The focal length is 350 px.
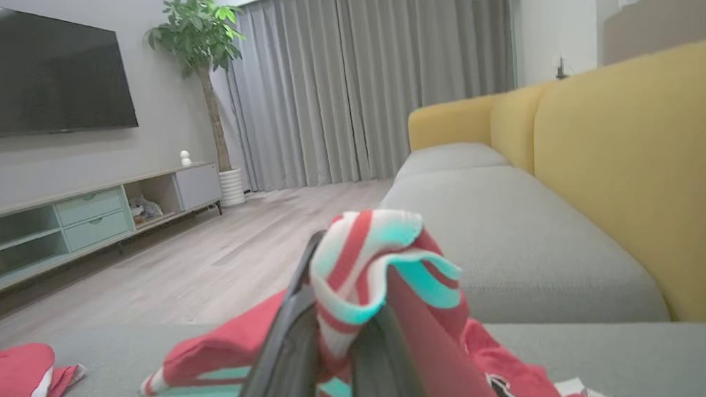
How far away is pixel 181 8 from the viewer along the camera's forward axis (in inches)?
112.85

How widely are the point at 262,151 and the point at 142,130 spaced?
1.385 metres

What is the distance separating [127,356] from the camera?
42.9cm

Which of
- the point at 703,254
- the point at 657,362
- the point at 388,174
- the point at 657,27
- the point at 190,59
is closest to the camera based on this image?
the point at 657,362

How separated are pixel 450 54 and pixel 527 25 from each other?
816mm

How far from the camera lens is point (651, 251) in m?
0.597

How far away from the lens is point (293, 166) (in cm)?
388.5

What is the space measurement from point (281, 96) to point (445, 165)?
2541 mm

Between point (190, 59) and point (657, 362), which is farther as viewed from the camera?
point (190, 59)

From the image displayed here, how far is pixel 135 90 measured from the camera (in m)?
2.664

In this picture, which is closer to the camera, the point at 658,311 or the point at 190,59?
the point at 658,311

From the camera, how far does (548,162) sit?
1.241m

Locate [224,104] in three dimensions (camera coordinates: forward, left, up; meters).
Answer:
(3.736, 1.396, 1.013)

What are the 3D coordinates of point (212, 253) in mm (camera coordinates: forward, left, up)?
(2017, 839, -326)

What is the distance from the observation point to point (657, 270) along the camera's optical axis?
57.4 centimetres

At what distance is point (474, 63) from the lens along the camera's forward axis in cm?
329.2

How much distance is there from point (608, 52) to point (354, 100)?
7.911ft

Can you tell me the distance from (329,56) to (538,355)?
3.608 metres

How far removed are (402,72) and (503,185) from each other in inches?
102.04

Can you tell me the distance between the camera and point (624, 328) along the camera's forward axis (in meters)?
0.391

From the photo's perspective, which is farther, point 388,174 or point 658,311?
point 388,174

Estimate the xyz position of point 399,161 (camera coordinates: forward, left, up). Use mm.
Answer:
(3625, -477, 377)

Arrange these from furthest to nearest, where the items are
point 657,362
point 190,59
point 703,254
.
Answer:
point 190,59
point 703,254
point 657,362
